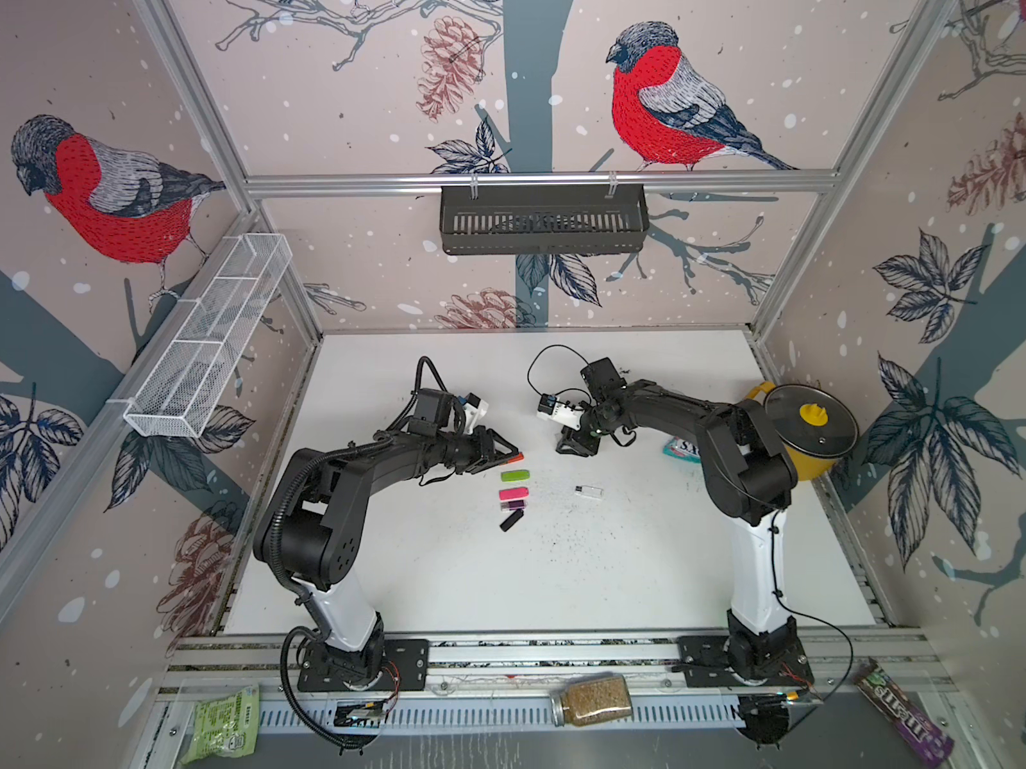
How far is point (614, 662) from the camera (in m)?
0.76
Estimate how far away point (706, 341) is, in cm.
121.0
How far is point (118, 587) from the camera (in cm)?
66.2
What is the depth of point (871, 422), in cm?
85.4
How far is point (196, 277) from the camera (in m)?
0.83
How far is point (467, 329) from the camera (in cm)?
127.6
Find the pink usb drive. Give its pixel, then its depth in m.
(504, 494), 0.939 m
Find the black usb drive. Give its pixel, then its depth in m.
(510, 521), 0.900 m
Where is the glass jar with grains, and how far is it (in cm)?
(592, 700), 67.6 cm
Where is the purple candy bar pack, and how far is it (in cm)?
(872, 678), 71.9 cm
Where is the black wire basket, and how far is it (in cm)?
(475, 219), 96.0 cm
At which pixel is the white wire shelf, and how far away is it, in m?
(174, 407), 0.700 m
